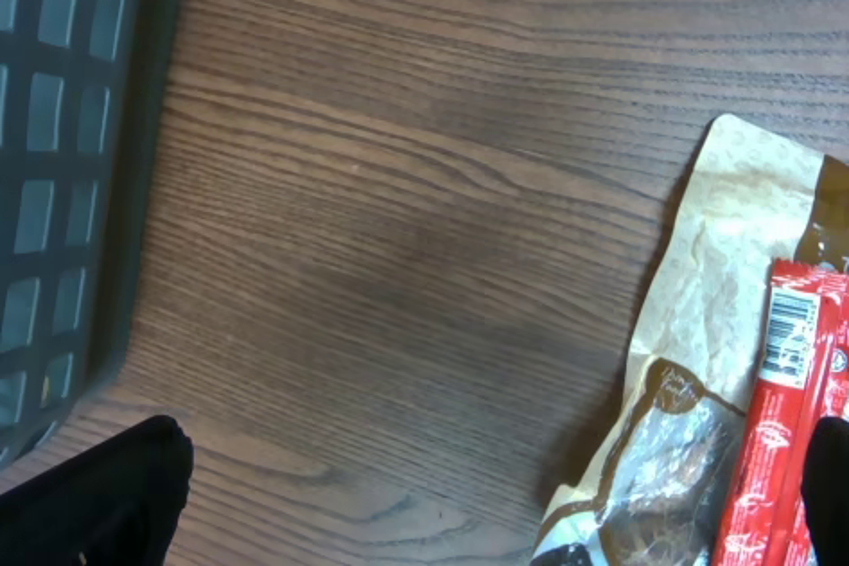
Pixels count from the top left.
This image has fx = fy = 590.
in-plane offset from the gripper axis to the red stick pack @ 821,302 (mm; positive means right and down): (+116, +34)
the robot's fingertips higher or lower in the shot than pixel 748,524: higher
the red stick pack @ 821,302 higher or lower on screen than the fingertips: higher
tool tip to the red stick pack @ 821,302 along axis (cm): 10.0
